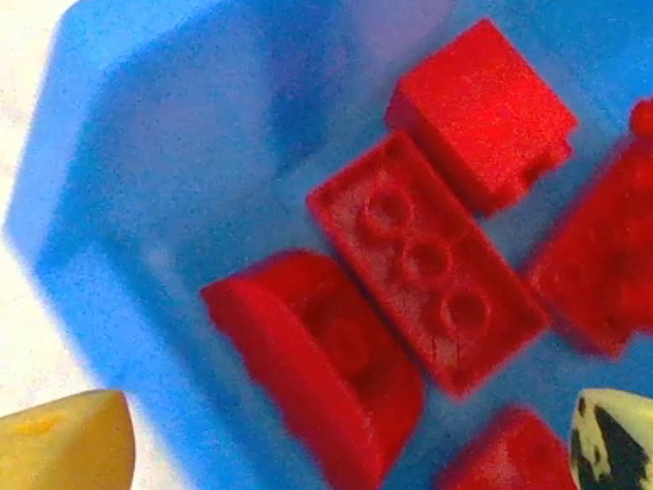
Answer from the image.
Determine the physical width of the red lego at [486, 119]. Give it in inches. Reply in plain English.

The red lego at [486, 119] is approximately 1.7 inches in width.

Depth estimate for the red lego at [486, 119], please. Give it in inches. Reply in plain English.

From where the picture was taken, the red lego at [486, 119] is about 6.7 inches away.

